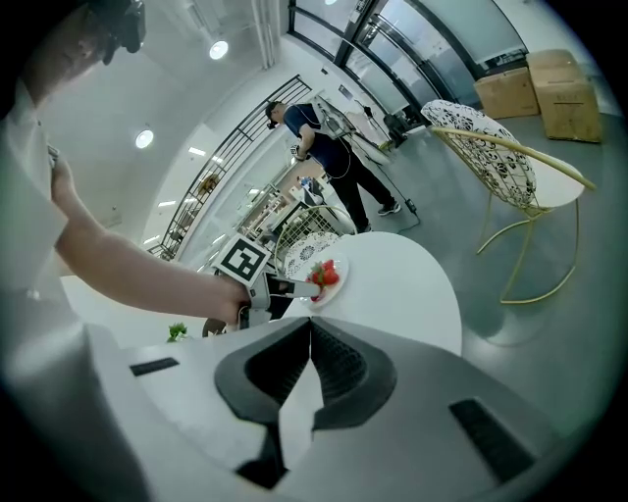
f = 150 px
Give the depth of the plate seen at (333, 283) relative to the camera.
about 0.30 meters
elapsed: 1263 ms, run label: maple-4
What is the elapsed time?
1263 ms
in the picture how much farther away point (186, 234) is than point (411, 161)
about 2.23 meters
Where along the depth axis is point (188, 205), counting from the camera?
about 4.24 meters
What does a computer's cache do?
It keeps frequently used data close at hand so it can be accessed faster.
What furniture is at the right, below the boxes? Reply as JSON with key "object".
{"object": "chair"}
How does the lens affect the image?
Strong fisheye distortion, dark corners
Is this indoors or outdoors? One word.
Indoors
